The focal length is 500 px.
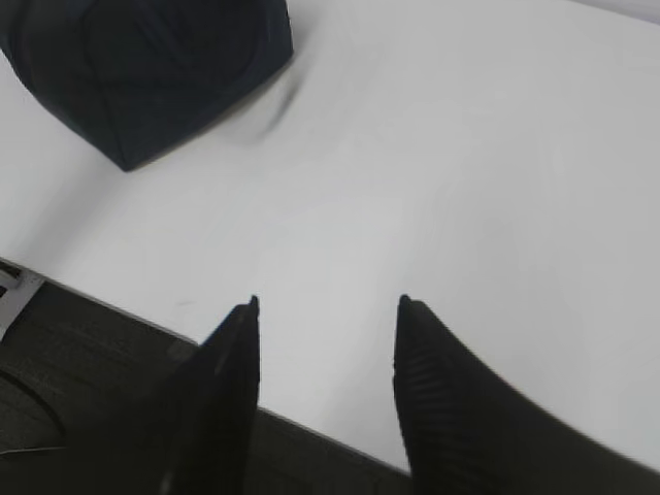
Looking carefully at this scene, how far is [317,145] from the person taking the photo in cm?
50.6

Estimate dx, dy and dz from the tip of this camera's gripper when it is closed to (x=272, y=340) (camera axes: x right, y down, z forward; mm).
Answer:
(-46, 63, 279)

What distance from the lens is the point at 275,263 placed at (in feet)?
1.429

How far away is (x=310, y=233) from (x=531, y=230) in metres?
0.200

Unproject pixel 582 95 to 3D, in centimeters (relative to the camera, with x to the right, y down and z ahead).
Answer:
(27.2, -14.5, 55.5)

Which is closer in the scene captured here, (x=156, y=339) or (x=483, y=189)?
(x=483, y=189)

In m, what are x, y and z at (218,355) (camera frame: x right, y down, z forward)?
(-0.021, 0.023, 0.092)

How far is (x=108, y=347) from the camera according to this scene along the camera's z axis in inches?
43.88

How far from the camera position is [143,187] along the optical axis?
0.472 m

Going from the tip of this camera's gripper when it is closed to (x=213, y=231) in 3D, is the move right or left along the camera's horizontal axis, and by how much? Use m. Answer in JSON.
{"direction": "left", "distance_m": 0.104}

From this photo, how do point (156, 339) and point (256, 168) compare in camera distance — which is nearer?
point (256, 168)

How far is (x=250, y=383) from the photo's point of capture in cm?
10.7

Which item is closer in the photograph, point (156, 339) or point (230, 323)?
point (230, 323)

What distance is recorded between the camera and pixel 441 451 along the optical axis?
0.275 ft

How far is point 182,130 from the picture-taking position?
1.601 feet

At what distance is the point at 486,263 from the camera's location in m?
0.442

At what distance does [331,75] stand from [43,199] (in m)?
0.311

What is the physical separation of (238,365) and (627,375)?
397 mm

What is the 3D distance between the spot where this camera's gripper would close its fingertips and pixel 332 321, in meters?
0.294

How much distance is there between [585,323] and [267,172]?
0.307m

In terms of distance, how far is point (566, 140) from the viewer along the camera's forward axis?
52.0 centimetres

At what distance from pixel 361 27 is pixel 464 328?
380 mm

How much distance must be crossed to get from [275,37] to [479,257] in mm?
293

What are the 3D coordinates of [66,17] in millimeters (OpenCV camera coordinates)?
(-184, -147, 353)

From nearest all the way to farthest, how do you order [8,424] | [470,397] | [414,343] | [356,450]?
[470,397] < [414,343] < [356,450] < [8,424]

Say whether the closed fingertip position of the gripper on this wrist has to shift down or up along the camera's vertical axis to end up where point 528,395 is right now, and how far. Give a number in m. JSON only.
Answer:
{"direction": "down", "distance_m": 0.100}

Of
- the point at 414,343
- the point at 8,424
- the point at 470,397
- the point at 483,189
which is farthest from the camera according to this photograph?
the point at 8,424
